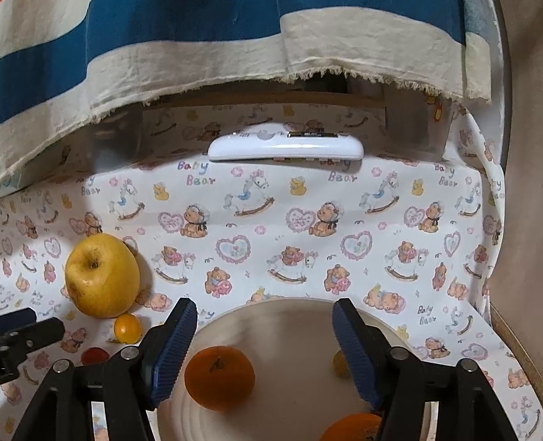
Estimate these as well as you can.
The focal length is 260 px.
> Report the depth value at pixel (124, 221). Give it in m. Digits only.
0.249
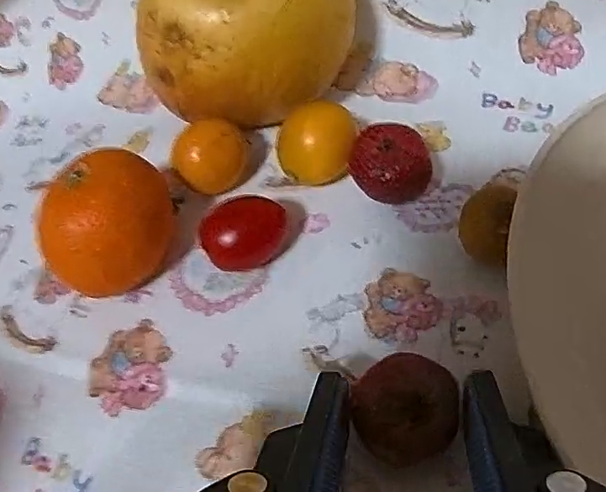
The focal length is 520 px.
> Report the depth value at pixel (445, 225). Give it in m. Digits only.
0.163
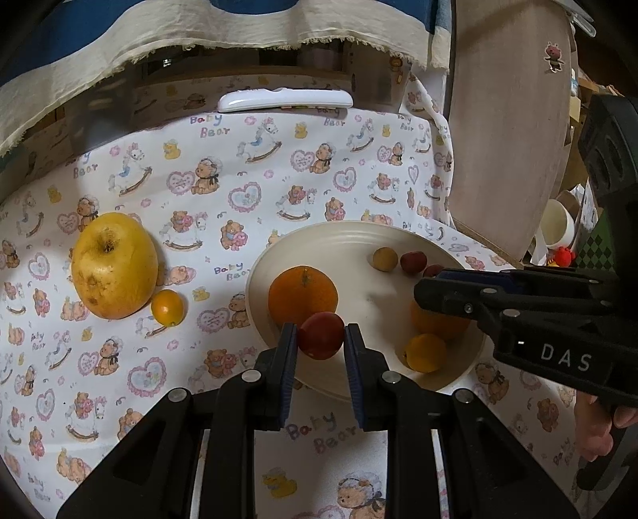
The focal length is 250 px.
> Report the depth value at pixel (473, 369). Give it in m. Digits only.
0.152
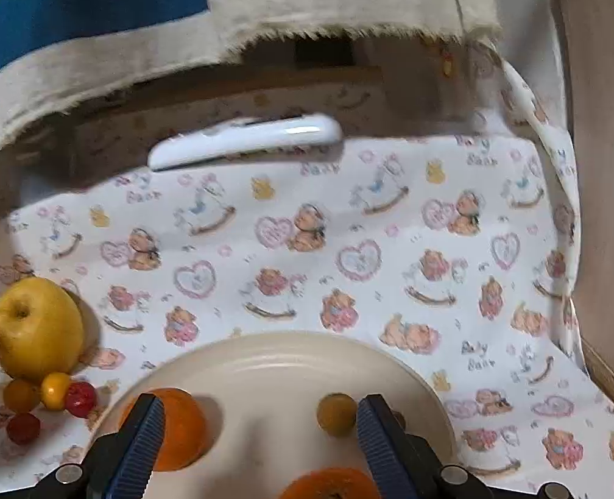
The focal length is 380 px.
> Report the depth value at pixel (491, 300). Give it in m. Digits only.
0.282
